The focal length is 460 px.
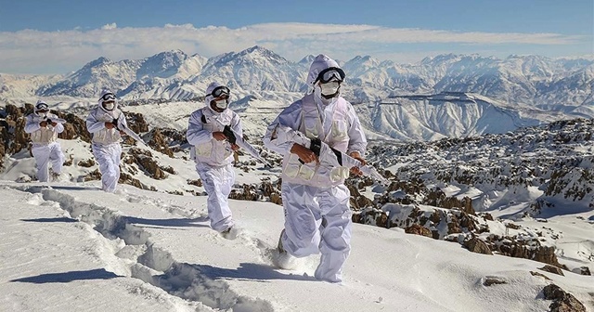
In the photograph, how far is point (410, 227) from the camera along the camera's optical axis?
12312 mm

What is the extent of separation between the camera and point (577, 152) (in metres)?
57.6

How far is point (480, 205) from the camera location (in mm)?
32750

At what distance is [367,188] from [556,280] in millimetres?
28112

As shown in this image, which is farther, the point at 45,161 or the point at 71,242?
the point at 45,161

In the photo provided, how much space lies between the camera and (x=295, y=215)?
611cm

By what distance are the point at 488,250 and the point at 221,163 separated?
253 inches

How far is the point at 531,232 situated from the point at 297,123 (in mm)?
13887

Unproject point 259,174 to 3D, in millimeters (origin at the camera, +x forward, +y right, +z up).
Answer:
(44562, -3653, -1759)

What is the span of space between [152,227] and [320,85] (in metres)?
3.76

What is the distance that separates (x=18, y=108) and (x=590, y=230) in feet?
118

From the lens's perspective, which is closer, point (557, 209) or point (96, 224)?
point (96, 224)

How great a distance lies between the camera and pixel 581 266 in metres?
12.3

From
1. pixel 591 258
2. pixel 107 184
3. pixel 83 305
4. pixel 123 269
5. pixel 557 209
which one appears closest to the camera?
pixel 83 305

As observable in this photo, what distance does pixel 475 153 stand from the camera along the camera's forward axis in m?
71.1

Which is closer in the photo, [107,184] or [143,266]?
[143,266]

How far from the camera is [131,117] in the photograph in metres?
55.8

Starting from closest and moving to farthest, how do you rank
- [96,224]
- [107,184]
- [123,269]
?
[123,269], [96,224], [107,184]

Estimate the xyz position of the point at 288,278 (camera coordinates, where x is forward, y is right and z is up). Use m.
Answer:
(5.75, -0.11, -1.53)

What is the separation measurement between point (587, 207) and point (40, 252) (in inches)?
1228

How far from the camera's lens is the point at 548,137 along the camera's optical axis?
236 feet

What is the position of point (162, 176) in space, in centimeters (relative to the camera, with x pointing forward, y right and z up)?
(2991, -875, -136)

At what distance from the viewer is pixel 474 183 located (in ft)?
135
